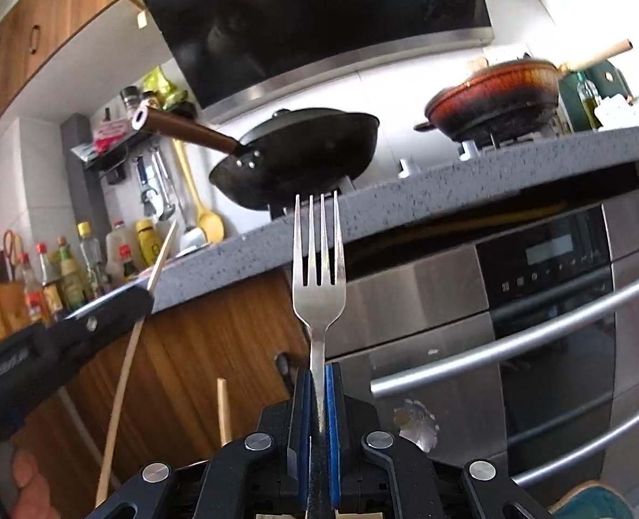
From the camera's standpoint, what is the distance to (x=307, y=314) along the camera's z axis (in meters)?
0.144

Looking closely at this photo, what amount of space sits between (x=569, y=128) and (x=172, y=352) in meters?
1.057

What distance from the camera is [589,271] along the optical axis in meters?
0.303

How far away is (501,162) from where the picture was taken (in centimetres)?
28.3

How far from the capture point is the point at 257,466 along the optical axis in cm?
6.8

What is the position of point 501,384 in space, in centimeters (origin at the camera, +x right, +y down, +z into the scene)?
(21.8, 14.4, 33.2)

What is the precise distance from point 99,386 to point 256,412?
27.3cm

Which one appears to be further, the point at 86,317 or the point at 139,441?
the point at 139,441

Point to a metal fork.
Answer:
[319,284]

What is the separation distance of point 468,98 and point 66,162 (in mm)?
1235

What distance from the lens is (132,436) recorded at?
0.413m

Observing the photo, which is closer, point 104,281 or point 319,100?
point 104,281

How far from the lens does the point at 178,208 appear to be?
91.6 centimetres

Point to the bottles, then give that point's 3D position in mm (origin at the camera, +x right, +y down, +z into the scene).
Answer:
(66, 274), at (-711, 20, 736)

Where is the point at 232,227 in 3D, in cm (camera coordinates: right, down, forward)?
(-25.3, -9.7, 94.1)

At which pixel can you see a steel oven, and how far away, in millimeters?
(561, 327), 274 millimeters

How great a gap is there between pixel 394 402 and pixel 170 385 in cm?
28.9

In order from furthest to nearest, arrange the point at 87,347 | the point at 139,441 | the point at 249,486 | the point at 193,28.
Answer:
1. the point at 193,28
2. the point at 139,441
3. the point at 87,347
4. the point at 249,486

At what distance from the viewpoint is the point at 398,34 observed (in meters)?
0.749

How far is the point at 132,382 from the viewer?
39.7 cm
